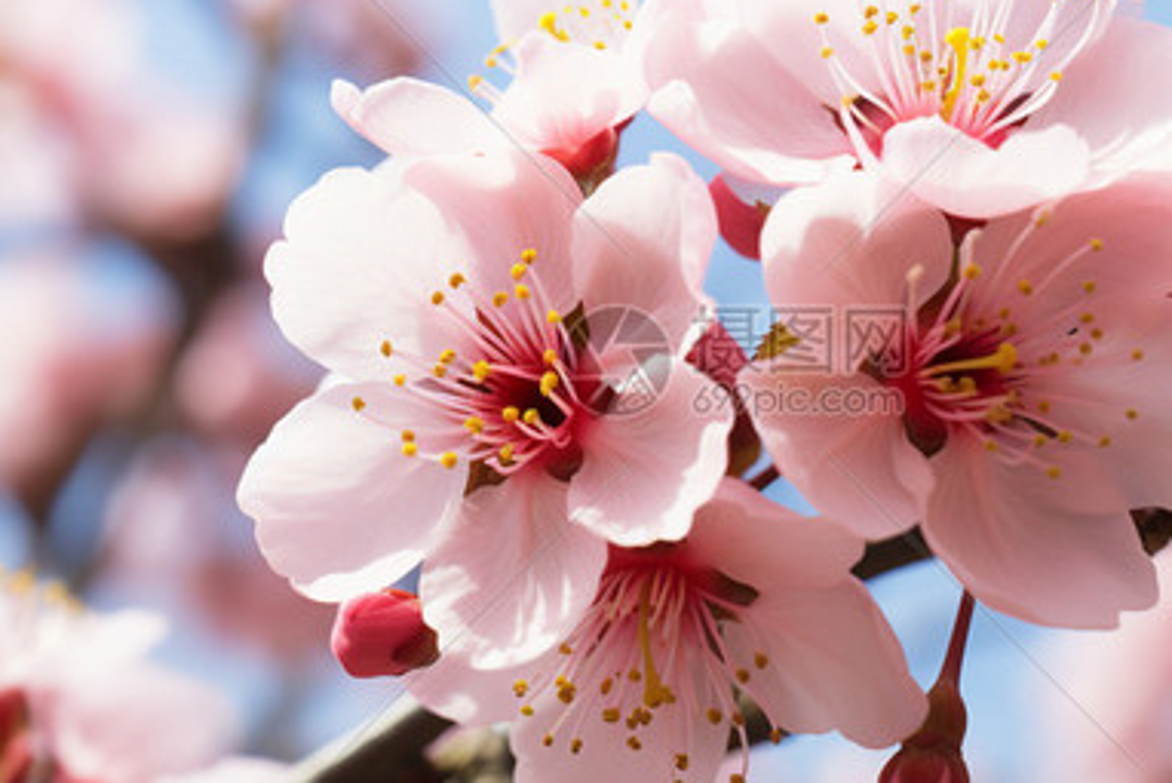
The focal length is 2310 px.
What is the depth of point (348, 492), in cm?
13.2
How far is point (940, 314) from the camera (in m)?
0.134
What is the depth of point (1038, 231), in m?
0.131
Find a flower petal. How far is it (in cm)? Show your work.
Position in the image: (1032, 548)
Opposite edges: (934, 492), (1148, 606)
Size in pixels = √((1148 − 934)² + (606 − 492)²) = 242 px
Physical size ≈ 1.4 cm
Depth = focal length × physical size / size in pixels = 2310 × 1.4 / 242 = 13.4 cm
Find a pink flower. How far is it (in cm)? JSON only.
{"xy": [934, 44], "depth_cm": 14.5}
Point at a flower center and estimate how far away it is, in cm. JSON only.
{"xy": [949, 44], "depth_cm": 14.4}
